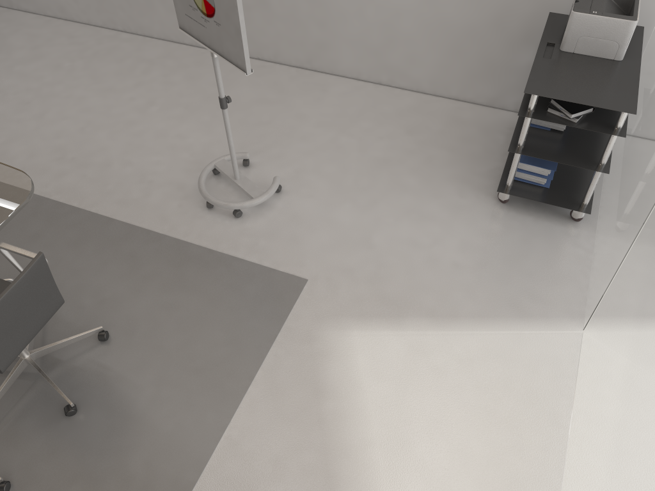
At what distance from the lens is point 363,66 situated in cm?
461

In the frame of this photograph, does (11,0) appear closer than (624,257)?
No

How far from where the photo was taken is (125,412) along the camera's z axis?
109 inches

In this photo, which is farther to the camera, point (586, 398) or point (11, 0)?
point (11, 0)

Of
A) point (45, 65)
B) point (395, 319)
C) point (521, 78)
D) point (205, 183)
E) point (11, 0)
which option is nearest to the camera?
point (395, 319)

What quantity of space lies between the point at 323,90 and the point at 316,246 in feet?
5.60

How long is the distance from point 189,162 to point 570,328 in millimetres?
2705

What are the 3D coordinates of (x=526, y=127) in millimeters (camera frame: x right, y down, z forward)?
(1136, -673, 3235)

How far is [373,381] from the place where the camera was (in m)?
2.87

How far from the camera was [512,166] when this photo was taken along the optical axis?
3.46m

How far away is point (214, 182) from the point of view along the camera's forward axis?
390 cm

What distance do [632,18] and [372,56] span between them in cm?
195

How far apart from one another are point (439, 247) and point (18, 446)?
2.47 metres

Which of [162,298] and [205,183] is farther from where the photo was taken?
[205,183]

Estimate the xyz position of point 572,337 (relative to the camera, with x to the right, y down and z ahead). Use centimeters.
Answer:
(130, 49, 302)

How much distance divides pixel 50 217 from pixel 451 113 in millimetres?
2964

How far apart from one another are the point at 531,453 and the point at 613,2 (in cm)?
258

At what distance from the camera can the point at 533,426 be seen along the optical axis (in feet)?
8.83

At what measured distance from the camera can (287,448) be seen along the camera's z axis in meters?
2.65

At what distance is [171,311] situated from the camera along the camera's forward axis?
3177 mm

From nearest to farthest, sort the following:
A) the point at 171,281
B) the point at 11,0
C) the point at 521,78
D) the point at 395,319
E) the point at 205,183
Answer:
the point at 395,319, the point at 171,281, the point at 205,183, the point at 521,78, the point at 11,0

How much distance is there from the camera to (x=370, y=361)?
2.94m

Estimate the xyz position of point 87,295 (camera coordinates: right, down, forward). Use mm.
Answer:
(-1378, 289, 3264)
